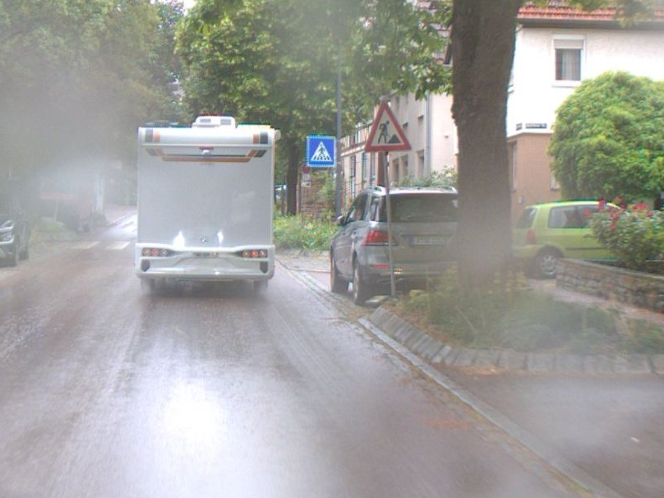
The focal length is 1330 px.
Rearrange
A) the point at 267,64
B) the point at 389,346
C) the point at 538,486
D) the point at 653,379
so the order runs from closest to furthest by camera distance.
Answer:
the point at 538,486 < the point at 653,379 < the point at 389,346 < the point at 267,64

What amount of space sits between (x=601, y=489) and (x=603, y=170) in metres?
22.4

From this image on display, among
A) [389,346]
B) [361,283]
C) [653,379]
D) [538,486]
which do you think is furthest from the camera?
[361,283]

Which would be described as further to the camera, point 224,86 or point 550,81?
point 224,86

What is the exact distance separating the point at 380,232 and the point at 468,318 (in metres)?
6.11

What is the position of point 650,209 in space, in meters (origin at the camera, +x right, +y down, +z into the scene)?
(5.70, -0.68, 24.43)

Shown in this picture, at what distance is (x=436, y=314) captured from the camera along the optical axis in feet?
49.7

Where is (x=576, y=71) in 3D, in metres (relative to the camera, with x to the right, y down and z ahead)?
(6.54, -4.56, 36.25)

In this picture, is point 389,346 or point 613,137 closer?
point 389,346

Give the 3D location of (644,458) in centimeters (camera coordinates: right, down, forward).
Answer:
(188, 120, 825)

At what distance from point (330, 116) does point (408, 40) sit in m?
24.4

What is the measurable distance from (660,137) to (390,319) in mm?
14521

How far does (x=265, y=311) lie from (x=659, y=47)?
1908 centimetres

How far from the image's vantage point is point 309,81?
46129mm

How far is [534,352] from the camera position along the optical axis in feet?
41.1

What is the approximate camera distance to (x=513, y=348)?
12840 millimetres

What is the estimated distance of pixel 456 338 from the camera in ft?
45.4

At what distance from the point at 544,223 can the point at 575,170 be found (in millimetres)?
3433

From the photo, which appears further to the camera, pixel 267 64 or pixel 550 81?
pixel 267 64

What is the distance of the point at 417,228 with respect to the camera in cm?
1978

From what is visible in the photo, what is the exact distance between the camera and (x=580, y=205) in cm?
2713

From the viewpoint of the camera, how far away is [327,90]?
150ft

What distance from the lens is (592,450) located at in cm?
842
